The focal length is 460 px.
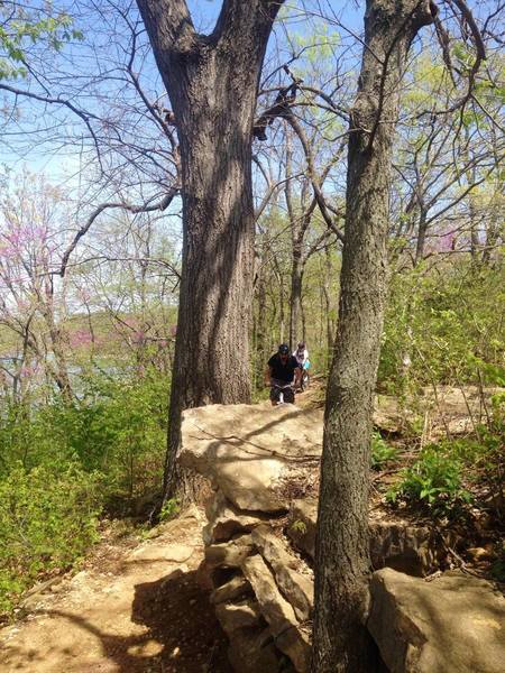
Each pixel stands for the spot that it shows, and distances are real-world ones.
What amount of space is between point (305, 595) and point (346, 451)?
990mm

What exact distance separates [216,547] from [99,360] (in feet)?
26.3

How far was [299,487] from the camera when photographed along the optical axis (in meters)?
3.36

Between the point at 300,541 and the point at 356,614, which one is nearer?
the point at 356,614

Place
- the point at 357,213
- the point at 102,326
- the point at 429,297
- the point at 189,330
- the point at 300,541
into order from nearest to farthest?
1. the point at 357,213
2. the point at 300,541
3. the point at 189,330
4. the point at 429,297
5. the point at 102,326

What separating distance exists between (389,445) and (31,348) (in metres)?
11.4

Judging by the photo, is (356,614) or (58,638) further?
(58,638)

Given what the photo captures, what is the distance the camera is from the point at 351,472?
2.22 m

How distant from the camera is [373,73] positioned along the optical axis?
2.45 m

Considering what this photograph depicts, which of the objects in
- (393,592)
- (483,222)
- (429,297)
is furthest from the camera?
(483,222)

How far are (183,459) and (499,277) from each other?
21.4 ft

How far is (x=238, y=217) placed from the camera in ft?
15.6

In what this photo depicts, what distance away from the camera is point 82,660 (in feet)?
11.0

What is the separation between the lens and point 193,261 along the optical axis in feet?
15.5

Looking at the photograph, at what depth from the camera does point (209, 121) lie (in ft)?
15.4

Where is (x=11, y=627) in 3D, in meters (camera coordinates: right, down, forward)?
(-1.99, 2.40, 3.81)

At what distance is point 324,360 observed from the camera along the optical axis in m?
11.0

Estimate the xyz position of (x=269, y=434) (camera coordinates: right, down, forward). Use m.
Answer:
(0.14, 0.80, 3.76)

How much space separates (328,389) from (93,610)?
3.11m

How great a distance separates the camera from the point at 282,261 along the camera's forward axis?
55.3ft

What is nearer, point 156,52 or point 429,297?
point 156,52

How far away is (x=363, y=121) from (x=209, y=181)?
255 cm

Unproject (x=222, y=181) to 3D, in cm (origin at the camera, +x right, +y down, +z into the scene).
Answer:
(-30, -159, 471)
